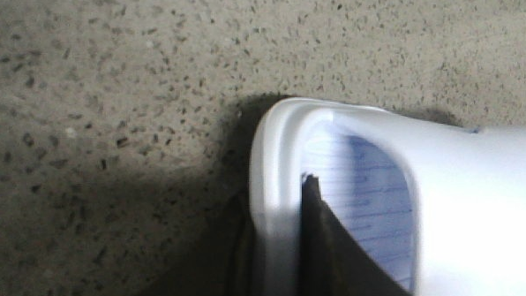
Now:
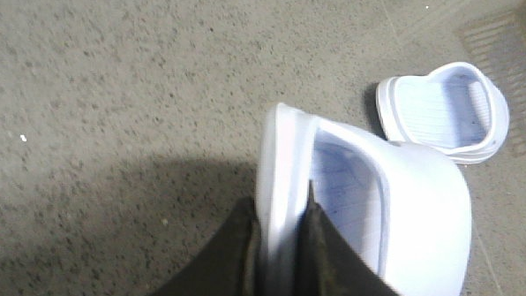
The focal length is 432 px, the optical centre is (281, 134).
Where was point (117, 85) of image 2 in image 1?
hidden
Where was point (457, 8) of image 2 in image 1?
out of view
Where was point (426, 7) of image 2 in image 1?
out of view
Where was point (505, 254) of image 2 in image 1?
out of view
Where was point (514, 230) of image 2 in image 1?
out of view
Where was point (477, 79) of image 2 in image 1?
out of view
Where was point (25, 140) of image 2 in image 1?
hidden
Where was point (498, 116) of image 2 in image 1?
out of view
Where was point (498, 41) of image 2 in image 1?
out of view
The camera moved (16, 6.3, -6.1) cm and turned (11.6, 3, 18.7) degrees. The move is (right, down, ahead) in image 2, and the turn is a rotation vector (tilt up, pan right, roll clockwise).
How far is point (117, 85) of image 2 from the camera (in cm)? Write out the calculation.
In image 1: hidden, so can't triangulate
Estimated depth ≈ 25.9 cm
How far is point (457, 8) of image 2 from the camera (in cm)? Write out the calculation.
In image 1: out of view, so can't triangulate
Estimated depth ≈ 67.6 cm
